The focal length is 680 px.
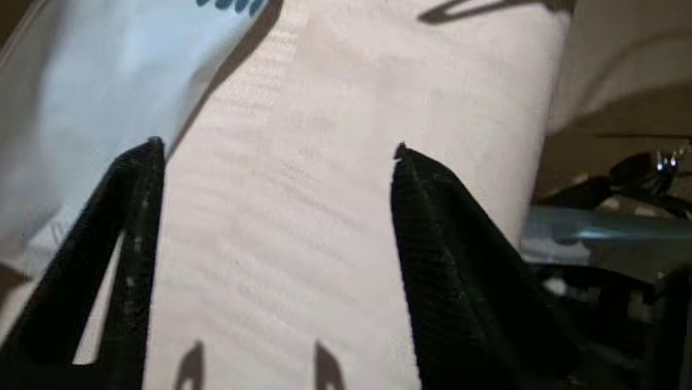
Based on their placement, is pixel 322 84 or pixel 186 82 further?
pixel 322 84

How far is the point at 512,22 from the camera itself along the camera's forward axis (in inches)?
13.74

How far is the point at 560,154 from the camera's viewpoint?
46.67 inches

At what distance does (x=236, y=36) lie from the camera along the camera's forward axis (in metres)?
0.30

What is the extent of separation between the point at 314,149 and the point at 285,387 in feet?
0.35

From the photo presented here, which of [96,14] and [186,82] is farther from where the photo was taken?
[186,82]

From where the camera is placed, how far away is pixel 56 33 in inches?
9.04

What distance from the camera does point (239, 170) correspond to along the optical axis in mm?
304

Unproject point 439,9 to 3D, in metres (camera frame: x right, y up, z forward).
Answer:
(0.045, 0.092, 0.346)

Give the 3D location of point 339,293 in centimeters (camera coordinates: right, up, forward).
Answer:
(-0.4, -4.1, 29.1)

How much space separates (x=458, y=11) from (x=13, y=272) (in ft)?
0.80

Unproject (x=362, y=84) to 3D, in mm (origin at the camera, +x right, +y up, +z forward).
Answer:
(6, 52, 327)

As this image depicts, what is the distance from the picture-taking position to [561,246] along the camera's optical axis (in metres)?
0.86

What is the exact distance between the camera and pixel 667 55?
1278 millimetres

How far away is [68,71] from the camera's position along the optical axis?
0.785ft

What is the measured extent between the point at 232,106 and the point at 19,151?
0.11 metres

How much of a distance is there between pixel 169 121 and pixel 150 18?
1.83 inches

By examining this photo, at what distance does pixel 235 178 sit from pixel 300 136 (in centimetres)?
3.7

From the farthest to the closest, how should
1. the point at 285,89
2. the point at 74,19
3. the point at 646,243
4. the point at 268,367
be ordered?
the point at 646,243
the point at 285,89
the point at 268,367
the point at 74,19

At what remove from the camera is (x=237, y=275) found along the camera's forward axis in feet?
0.94

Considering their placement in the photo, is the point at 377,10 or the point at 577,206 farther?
the point at 577,206

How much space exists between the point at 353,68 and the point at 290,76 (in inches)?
1.20

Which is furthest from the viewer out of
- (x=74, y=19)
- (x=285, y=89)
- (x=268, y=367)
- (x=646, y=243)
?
(x=646, y=243)
